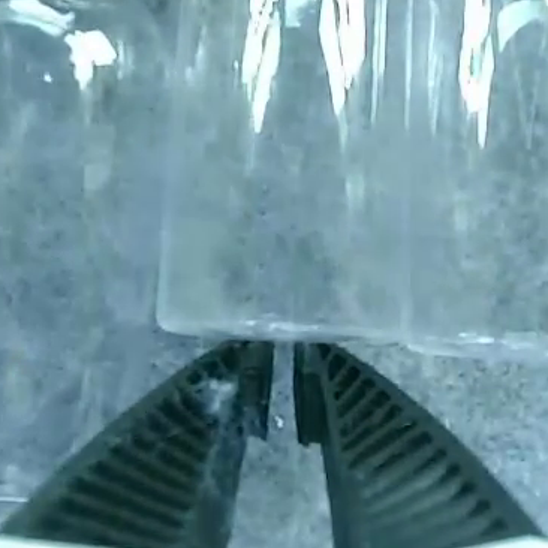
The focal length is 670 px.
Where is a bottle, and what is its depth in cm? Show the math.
Pixel: (283, 160)
Endpoints: (172, 99), (401, 102)
Span in pixels = √((401 - 172)² + (102 - 99)²) = 229 px
Real span ≈ 4.8 cm
Depth = focal length · real span / span in pixels = 670 · 4.8 / 229 = 14.0 cm
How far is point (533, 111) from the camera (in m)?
0.143
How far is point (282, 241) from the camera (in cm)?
13.8
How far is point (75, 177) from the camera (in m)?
0.135
